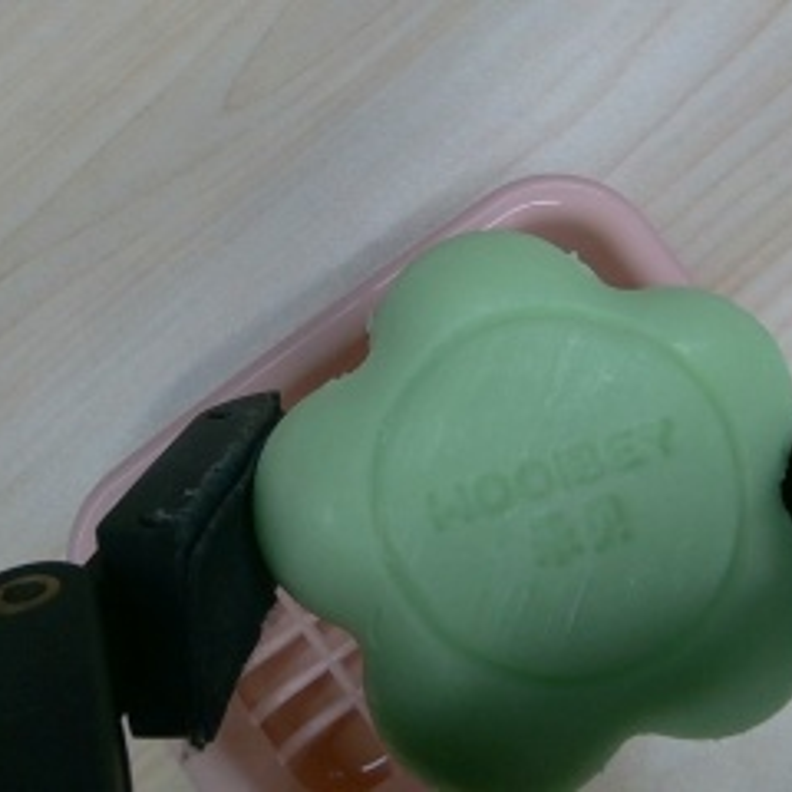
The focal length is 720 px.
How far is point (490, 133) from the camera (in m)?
0.162
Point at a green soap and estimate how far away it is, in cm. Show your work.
Position in the image: (523, 516)
Endpoints: (263, 540), (781, 480)
Size in pixels = sqrt((781 - 263)^2 + (540 - 480)^2) = 521 px
Actual size: about 5.6 cm
Depth = focal length * actual size / size in pixels = 720 * 5.6 / 521 = 7.7 cm
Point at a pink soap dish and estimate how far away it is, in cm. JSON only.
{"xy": [298, 744], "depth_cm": 13.5}
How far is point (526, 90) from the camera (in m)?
0.162
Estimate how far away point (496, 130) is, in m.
0.162
